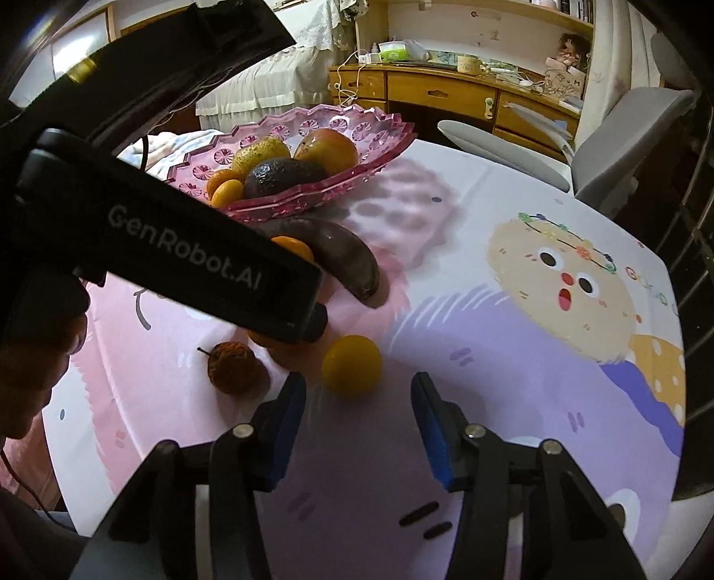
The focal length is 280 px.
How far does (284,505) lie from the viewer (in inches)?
4.51

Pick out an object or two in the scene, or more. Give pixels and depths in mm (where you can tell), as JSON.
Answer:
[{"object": "pink cut-glass fruit plate", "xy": [379, 134]}, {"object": "small yellow-orange fruit", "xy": [353, 366], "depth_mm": 134}, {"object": "wooden desk", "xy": [446, 89], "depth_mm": 779}, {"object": "reddish spiky fruit", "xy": [232, 368], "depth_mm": 142}, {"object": "overripe dark banana", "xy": [344, 259], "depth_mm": 185}, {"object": "grey chair", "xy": [625, 134]}]

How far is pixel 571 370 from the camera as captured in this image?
144 mm

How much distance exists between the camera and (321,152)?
23.4 cm

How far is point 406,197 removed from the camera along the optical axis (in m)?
0.265

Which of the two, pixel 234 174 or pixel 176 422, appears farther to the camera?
pixel 234 174

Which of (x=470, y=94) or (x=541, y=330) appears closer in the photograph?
(x=541, y=330)

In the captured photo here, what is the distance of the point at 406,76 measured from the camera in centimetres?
82.6

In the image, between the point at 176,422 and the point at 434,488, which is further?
the point at 176,422

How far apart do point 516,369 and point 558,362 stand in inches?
1.42

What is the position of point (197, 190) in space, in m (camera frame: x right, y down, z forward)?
(-0.182, -0.132, 0.250)

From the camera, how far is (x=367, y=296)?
0.185 m

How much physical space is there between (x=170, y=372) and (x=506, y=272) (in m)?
0.273

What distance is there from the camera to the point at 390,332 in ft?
0.572

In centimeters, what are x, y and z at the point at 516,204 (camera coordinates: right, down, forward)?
(17.8, -11.6, 25.6)

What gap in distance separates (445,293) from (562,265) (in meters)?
0.132

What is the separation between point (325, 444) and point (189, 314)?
151 mm

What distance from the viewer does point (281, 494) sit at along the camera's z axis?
0.119 m
